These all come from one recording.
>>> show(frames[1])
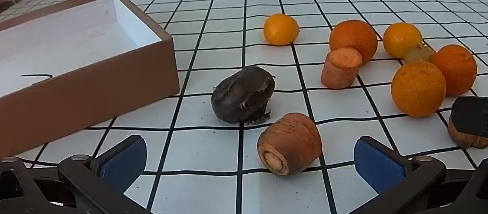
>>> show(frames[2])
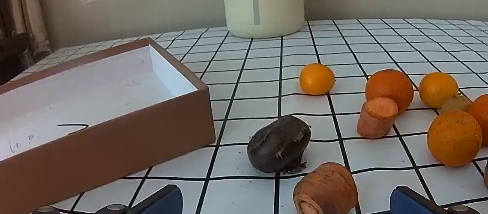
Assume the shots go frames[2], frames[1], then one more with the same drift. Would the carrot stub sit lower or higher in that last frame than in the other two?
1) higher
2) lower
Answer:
1)
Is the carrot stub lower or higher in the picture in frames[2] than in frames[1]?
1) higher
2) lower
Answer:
2)
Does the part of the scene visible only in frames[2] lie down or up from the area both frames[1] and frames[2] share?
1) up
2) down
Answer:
1)
